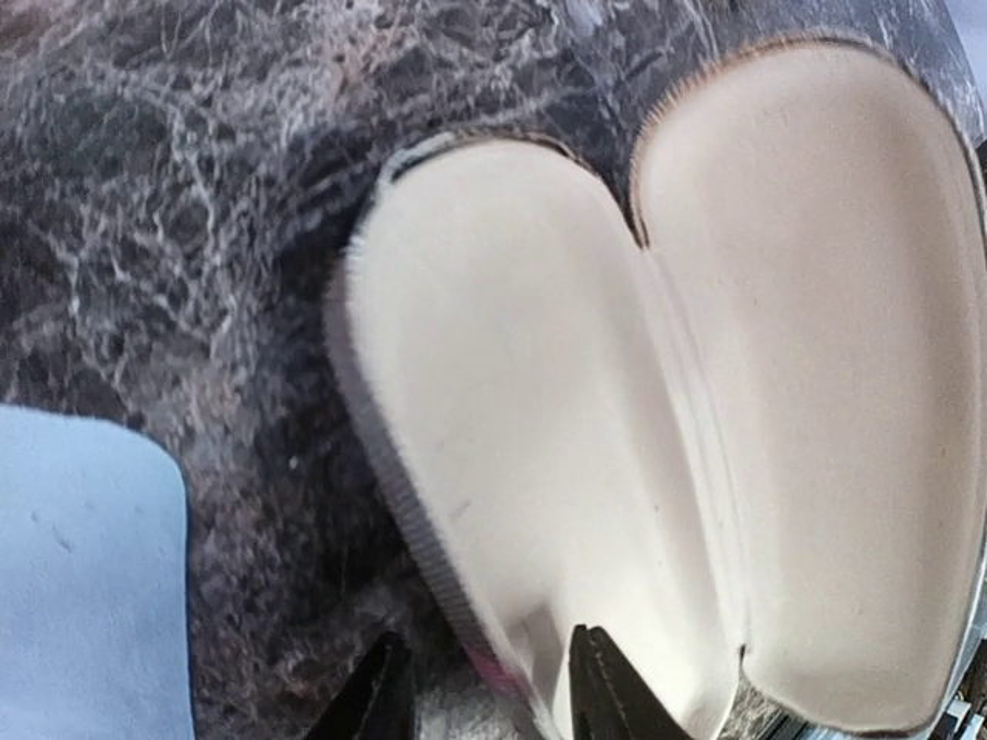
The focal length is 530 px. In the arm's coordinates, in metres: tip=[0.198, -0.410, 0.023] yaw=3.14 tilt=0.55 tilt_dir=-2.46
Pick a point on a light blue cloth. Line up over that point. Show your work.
Light blue cloth: at (94, 628)
Where the gripper would land: (488, 647)
Gap right in the picture ~ -0.074 m
Gap up in the picture ~ 0.012 m
Picture right, in the arm's axes = (cos(yaw), sin(yaw)) = (cos(3.14), sin(3.14)) = (-1.000, 0.002)
Picture up, in the arm's axes = (-sin(yaw), cos(yaw)) = (-0.002, -1.000)
Move = gap right * picture right + gap up * picture up = -0.074 * (-1.000, 0.002) + 0.012 * (-0.002, -1.000) = (0.074, -0.012) m
New position = tip + move = (0.198, -0.410) + (0.074, -0.012) = (0.272, -0.422) m
Length of the move = sqrt(0.074**2 + (-0.012)**2) = 0.075 m
Lined up before moving (within 0.02 m)? 0.075 >= 0.02, so no
